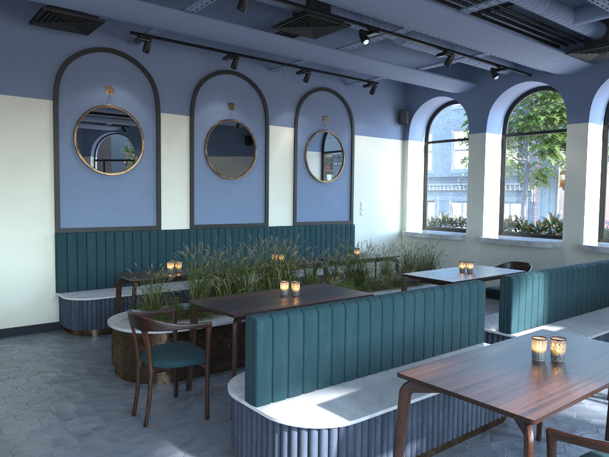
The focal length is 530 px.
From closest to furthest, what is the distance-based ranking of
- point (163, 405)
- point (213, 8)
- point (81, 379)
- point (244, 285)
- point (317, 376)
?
point (317, 376), point (163, 405), point (81, 379), point (244, 285), point (213, 8)

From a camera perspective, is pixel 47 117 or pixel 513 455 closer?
pixel 513 455

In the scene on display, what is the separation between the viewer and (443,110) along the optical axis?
9.76 meters

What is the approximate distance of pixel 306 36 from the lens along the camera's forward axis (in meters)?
6.07

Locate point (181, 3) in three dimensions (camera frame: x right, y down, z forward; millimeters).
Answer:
(-1477, -2694, 6312)

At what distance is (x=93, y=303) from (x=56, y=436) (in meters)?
2.59

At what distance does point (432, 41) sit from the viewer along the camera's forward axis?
6.84m

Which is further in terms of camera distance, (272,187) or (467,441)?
(272,187)

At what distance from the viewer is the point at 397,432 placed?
2.59 meters

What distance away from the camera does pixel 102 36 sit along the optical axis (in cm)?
638

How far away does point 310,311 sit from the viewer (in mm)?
3101

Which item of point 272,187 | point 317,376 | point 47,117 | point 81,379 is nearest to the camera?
point 317,376

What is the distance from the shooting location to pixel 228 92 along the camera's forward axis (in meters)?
7.49

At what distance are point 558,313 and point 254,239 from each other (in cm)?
426

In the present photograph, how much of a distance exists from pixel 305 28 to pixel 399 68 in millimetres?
2123

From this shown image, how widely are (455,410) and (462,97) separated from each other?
21.9 ft

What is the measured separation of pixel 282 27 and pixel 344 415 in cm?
442

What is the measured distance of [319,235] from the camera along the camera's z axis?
8.60 m

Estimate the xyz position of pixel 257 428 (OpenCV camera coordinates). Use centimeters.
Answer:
(-26, 111, 293)

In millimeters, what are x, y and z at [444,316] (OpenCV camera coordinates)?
(1036, 653, 3902)

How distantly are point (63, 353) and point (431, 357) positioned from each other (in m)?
3.68

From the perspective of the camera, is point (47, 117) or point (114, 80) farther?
point (114, 80)

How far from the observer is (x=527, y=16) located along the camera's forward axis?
6356 millimetres
